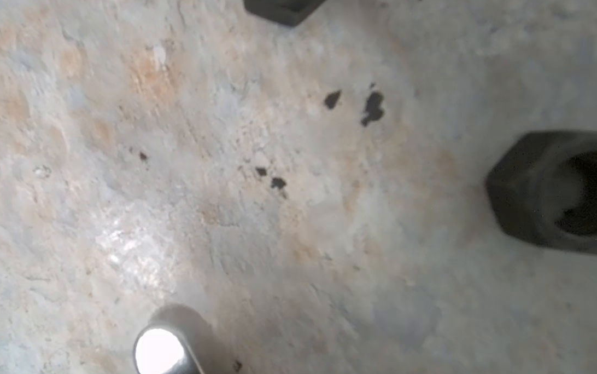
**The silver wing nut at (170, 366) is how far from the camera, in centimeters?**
about 8.4 centimeters

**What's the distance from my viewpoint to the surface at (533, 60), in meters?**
about 0.091 meters

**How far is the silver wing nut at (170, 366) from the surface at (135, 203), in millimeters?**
about 39 millimeters

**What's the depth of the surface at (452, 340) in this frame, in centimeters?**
about 9.7 centimeters

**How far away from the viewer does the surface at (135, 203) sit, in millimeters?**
about 87 millimeters

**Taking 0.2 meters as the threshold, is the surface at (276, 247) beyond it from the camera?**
no

